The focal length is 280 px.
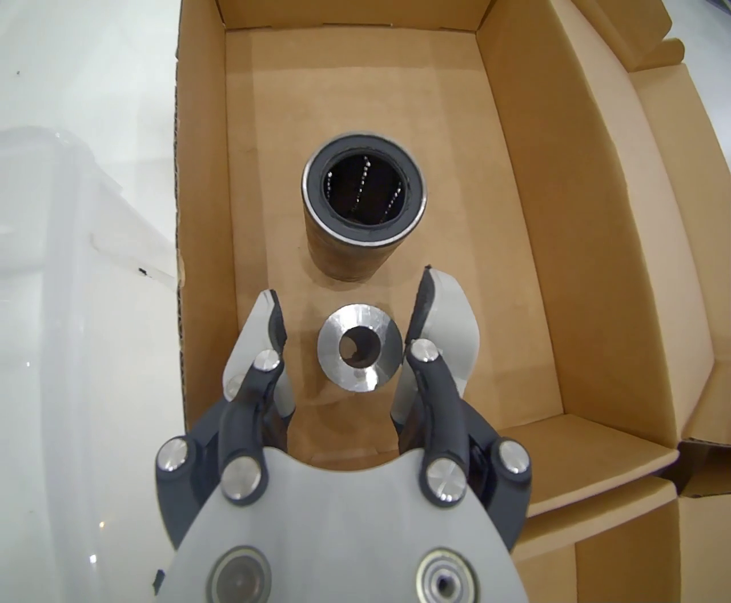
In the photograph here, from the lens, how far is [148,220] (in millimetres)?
167

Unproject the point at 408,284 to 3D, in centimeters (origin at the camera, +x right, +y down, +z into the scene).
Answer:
(3.2, -0.3, 17.5)

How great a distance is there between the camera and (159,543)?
14.2cm

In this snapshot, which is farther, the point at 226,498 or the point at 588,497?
the point at 588,497

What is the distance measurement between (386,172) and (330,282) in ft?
0.250

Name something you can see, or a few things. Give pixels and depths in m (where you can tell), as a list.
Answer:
- dark cylinder (349, 256): 0.117 m
- metal ring (365, 373)

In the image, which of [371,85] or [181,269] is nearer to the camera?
[181,269]

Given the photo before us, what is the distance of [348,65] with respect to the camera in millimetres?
194

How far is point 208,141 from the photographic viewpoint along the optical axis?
14.3 cm

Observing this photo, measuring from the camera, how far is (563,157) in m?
0.157

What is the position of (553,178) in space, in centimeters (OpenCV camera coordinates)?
(12.3, -7.0, 16.5)

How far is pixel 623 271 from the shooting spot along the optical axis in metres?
0.133

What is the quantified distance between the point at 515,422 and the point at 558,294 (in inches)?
3.41

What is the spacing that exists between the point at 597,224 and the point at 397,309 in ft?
0.400

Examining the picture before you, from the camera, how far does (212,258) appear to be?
131 millimetres

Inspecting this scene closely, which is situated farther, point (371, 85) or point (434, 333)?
point (371, 85)

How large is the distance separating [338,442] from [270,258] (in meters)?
0.116

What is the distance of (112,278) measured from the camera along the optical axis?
16.0 centimetres
